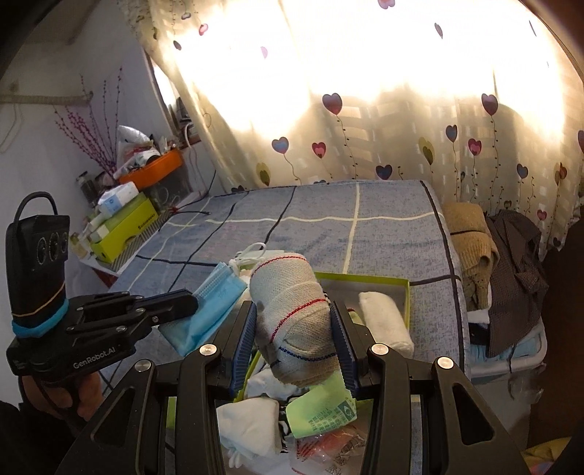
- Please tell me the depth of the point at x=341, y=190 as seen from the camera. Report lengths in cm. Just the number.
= 52.6
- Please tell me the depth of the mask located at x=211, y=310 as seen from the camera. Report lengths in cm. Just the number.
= 17.3
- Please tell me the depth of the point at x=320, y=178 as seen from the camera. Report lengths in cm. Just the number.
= 61.7
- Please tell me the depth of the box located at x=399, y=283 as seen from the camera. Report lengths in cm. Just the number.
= 25.4
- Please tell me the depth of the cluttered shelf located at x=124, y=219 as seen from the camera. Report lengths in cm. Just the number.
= 62.3
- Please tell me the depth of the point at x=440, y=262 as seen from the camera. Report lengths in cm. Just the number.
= 27.1
